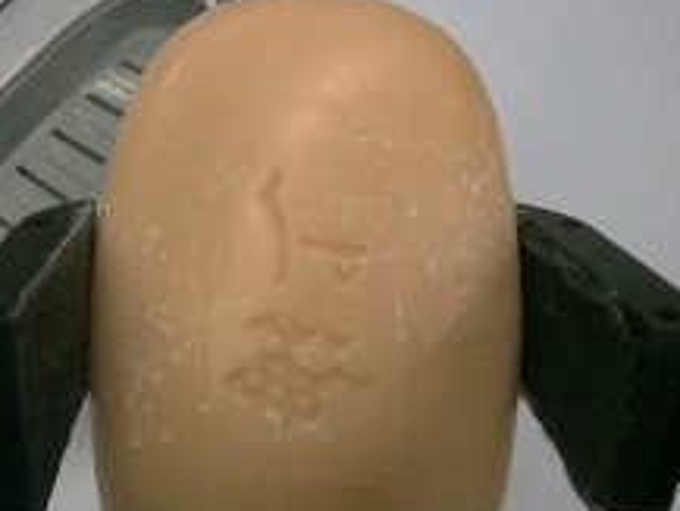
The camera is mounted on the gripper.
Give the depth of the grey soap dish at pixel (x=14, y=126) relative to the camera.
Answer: Close to 20.6 cm.
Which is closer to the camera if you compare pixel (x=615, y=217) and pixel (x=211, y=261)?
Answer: Pixel (x=211, y=261) is in front.
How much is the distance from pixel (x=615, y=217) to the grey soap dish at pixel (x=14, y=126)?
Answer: ~20.2 cm
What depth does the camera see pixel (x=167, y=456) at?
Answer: 8.0 cm or so.
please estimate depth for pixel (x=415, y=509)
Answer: Maybe 8.3 cm.
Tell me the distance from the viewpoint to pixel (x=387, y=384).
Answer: 8.2 cm from the camera.
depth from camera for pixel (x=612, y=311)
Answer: About 8.2 cm from the camera.
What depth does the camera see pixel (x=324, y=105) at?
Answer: It's 9.0 cm away.
